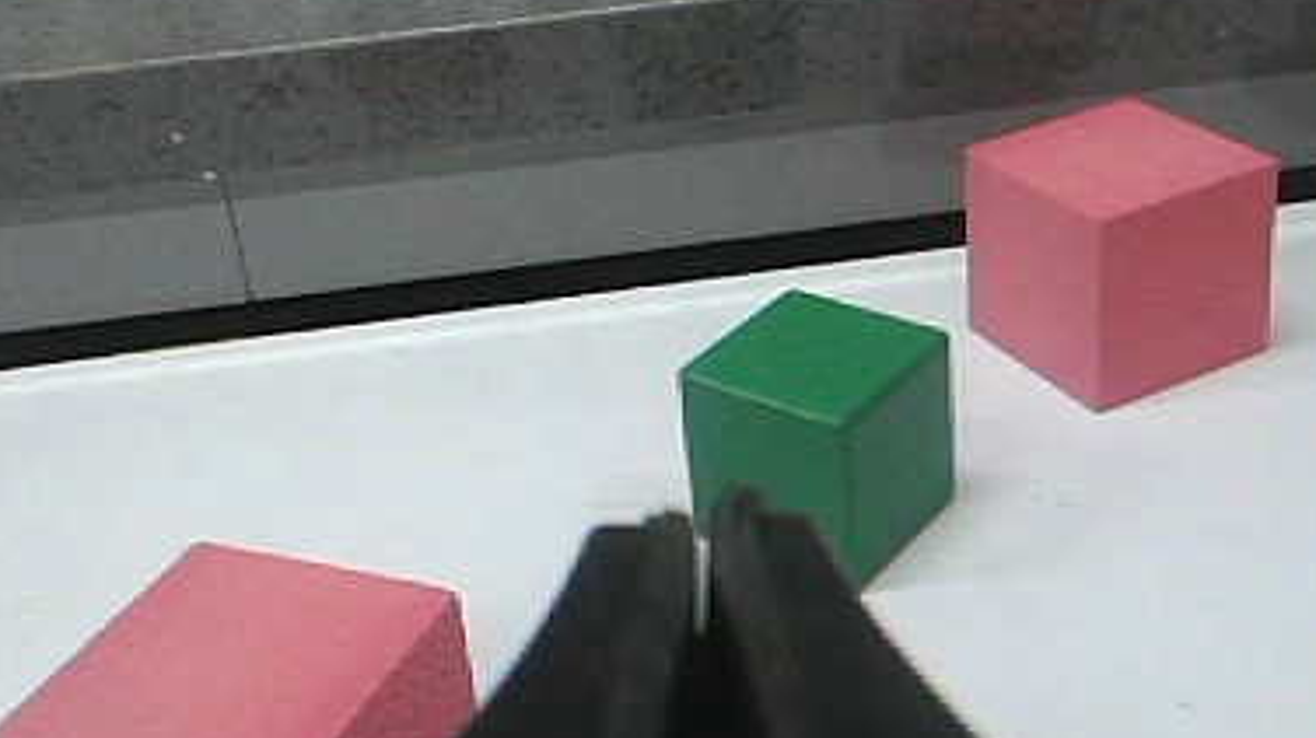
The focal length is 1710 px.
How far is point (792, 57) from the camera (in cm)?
52.7
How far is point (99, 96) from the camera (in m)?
0.514
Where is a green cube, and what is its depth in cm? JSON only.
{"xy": [820, 400], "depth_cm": 39.6}
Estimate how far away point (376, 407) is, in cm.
51.1
